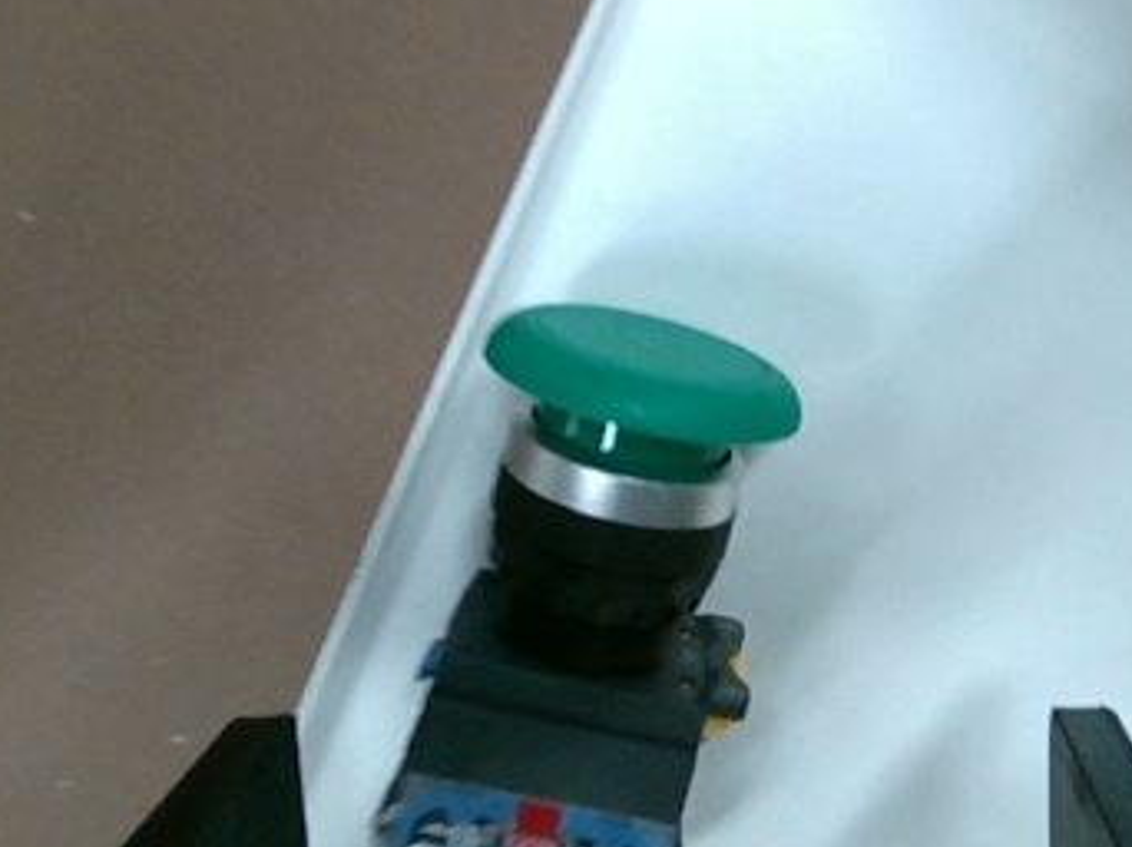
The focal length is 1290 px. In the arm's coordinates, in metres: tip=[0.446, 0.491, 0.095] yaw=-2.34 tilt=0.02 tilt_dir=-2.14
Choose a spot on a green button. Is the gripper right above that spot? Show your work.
Green button: at (604, 617)
Where the gripper would land: (674, 735)
Gap right in the image ≈ -0.008 m
Gap up in the image ≈ 0.019 m
Image right, in the arm's axes = (cos(yaw), sin(yaw)) = (cos(-2.34), sin(-2.34)) = (-0.696, -0.718)
Image up, in the arm's axes = (-sin(yaw), cos(yaw)) = (0.718, -0.696)
Move = gap right × image right + gap up × image up = -0.008 × (-0.696, -0.718) + 0.019 × (0.718, -0.696) = (0.019, -0.007) m
Goal = tip + move = (0.446, 0.491) + (0.019, -0.007) = (0.465, 0.484) m
Length of the move = √(0.019² + (-0.007)²) = 0.02025 m
Lined up (within 0.02 m)? 0.02025 ≥ 0.02, so no
